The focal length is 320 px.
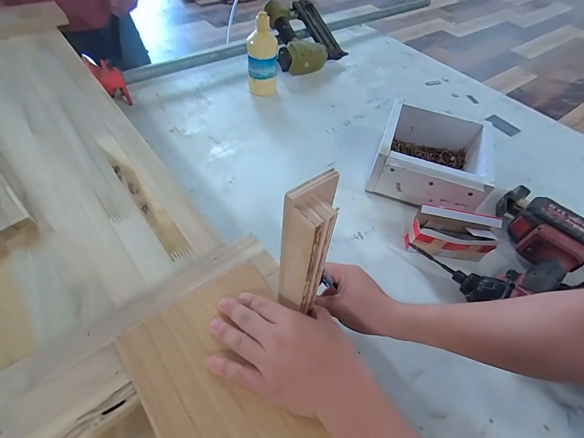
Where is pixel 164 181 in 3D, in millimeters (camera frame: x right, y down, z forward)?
(-197, -58, 490)

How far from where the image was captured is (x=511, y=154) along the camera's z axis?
0.722 metres

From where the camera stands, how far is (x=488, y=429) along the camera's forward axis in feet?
1.276

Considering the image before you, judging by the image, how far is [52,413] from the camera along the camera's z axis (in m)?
0.282

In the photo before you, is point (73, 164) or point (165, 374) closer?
point (165, 374)

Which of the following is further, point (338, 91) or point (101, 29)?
point (101, 29)

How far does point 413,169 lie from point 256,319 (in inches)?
14.57

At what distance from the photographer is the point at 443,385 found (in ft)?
1.370

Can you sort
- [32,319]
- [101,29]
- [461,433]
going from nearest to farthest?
1. [32,319]
2. [461,433]
3. [101,29]

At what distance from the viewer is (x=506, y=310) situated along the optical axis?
13.42 inches

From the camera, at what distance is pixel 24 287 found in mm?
371

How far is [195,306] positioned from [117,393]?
0.102 m

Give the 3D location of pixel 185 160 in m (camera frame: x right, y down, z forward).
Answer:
(-0.213, -0.117, 0.633)

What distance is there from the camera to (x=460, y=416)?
0.396m

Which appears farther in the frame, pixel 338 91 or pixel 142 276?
pixel 338 91

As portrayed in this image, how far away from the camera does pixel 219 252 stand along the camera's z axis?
0.404 metres

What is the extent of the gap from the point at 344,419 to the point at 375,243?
1.097 ft

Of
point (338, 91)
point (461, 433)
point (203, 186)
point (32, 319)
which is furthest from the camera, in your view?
point (338, 91)

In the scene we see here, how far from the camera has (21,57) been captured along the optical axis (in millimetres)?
657

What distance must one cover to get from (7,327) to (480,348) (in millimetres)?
505

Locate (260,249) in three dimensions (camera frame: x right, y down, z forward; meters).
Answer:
(-0.040, 0.039, 0.403)

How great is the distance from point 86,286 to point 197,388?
0.622 feet

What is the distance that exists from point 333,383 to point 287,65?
0.765 m
